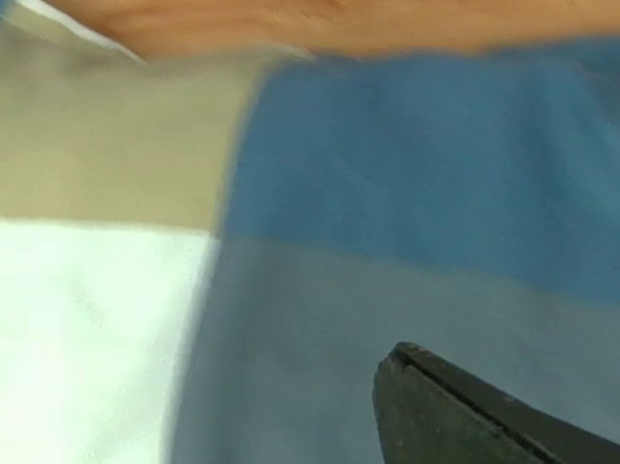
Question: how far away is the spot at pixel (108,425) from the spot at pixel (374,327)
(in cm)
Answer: 11.0

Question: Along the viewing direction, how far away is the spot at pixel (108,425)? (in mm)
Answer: 339

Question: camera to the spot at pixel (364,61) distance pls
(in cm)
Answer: 39.4

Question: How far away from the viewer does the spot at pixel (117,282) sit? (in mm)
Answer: 351

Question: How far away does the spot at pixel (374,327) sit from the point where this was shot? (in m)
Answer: 0.341

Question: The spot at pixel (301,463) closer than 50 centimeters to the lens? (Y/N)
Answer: Y.

